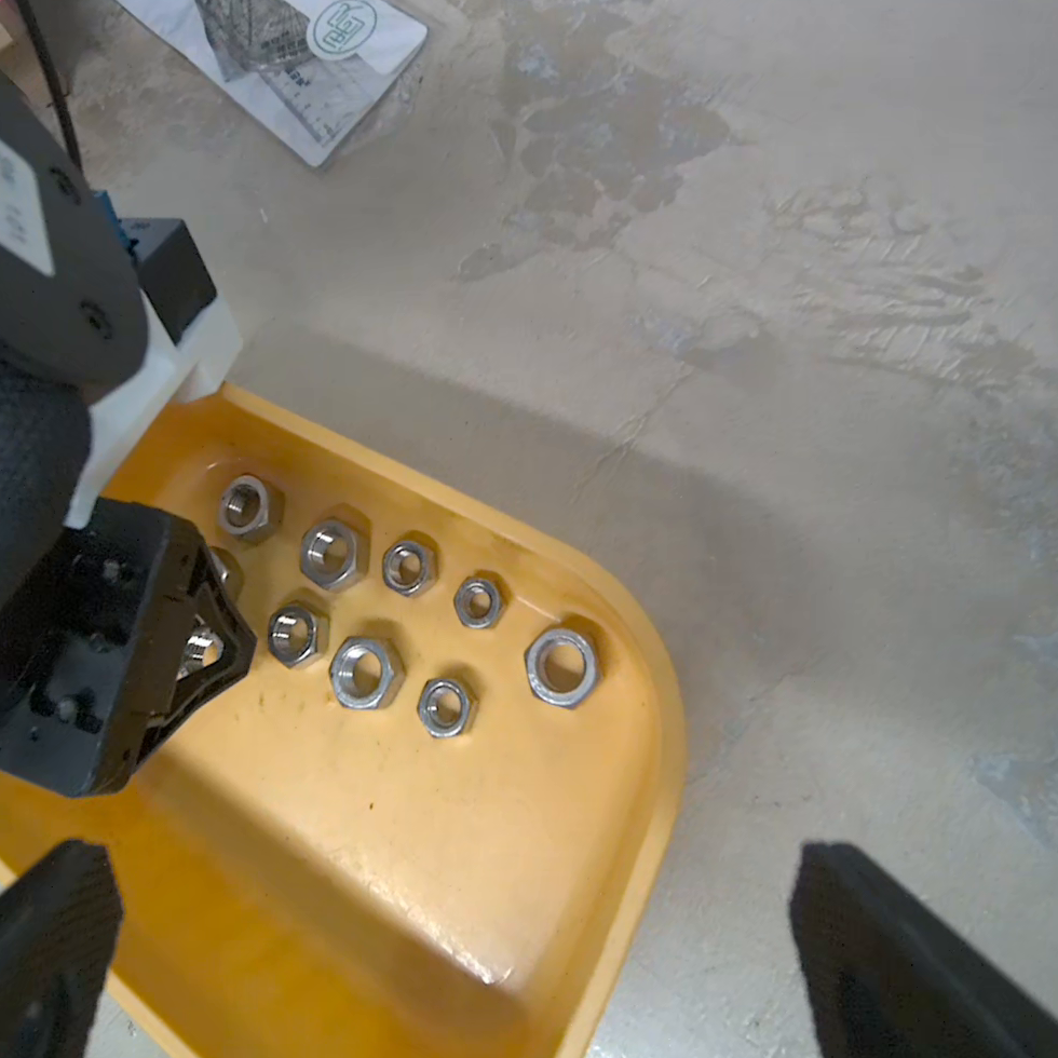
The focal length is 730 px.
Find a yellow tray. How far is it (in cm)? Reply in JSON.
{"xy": [382, 890], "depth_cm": 26.0}
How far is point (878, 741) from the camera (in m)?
0.223
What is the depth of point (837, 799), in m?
0.222
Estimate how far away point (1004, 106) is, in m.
0.253
